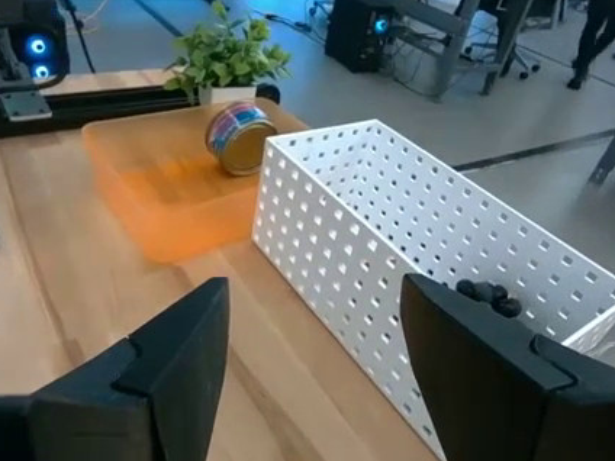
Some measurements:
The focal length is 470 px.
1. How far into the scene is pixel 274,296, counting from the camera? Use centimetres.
Roughly 44.3 cm.
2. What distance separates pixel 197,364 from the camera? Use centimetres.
Roughly 7.7 cm.
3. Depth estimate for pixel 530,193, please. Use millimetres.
Roughly 2477 mm.
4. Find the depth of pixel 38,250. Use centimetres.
Roughly 43.0 cm.
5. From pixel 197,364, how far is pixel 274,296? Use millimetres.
Roughly 368 mm.
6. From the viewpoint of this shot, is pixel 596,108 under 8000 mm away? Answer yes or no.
Yes.
